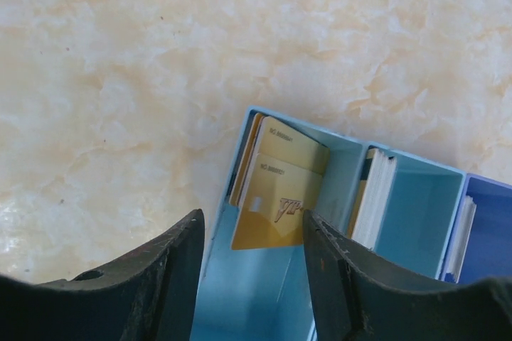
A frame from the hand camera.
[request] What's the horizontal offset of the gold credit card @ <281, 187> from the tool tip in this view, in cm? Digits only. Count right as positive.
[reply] +1.5
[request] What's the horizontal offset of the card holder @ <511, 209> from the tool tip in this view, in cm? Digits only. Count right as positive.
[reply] +19.7
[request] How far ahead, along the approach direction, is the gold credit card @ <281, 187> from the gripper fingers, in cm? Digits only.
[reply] 2.9
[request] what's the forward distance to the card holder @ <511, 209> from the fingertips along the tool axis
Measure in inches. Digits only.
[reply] 1.9
